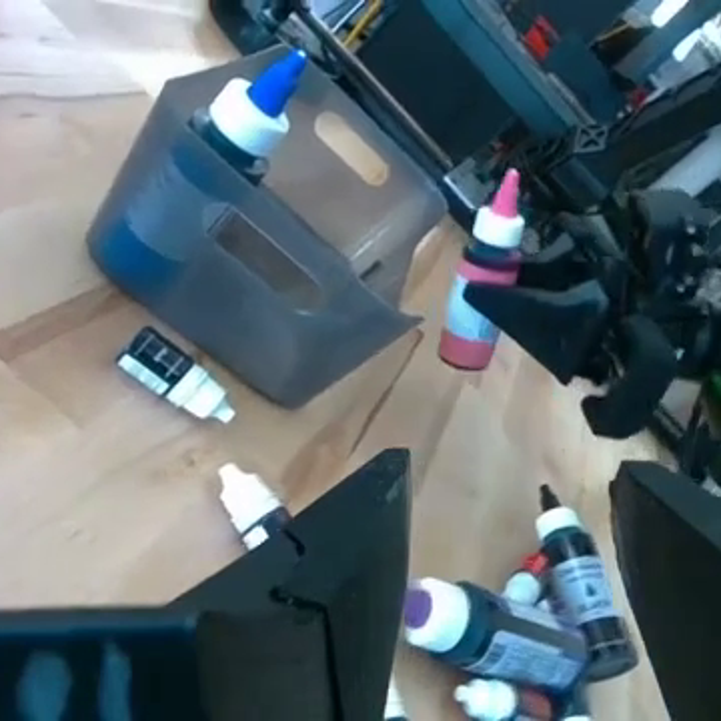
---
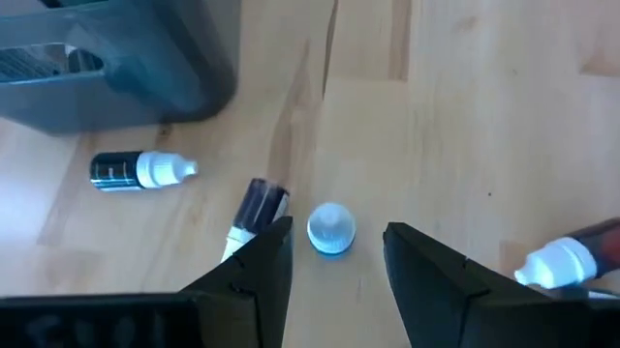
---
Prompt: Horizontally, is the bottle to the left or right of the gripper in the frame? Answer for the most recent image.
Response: left

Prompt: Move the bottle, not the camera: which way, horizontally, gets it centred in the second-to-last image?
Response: left

